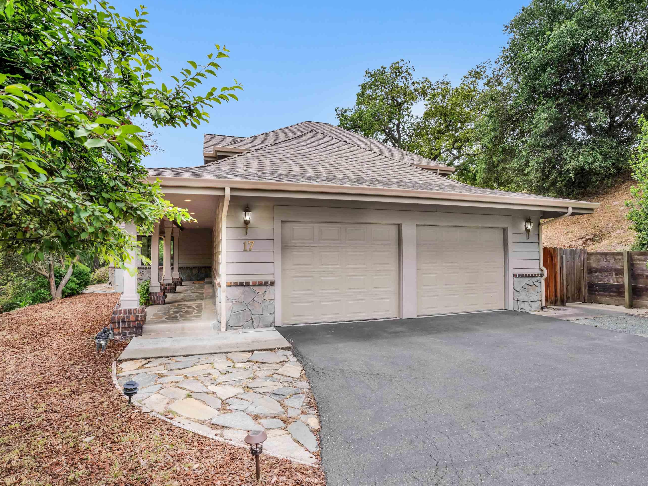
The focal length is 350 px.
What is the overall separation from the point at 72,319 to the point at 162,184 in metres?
5.11

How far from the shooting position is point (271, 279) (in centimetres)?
604

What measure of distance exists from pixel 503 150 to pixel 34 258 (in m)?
19.0

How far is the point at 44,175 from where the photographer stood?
4.33 feet

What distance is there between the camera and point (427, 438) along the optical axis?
2545 mm

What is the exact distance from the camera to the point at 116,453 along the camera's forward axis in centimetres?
245

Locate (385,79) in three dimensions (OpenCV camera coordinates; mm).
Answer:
(3859, -10157, 21195)

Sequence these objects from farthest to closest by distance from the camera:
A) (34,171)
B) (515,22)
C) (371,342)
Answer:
1. (515,22)
2. (371,342)
3. (34,171)

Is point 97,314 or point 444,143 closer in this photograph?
point 97,314

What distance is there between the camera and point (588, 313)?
23.6 feet

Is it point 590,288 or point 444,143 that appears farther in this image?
point 444,143

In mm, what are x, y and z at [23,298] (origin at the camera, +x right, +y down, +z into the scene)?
(-9804, 1810, 11946)

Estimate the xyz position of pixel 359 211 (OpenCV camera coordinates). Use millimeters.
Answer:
(680, -592, 6504)

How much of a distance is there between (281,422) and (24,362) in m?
4.26

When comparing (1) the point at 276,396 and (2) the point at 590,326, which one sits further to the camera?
(2) the point at 590,326

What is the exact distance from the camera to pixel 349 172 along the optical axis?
7.19 meters

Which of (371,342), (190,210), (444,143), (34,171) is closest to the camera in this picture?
(34,171)

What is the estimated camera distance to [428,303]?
7.02 m

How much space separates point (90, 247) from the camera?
1.91 metres

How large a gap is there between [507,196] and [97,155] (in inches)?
273

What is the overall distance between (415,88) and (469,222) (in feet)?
55.8

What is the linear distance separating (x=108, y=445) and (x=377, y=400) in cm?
213

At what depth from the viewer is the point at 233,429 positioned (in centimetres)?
270
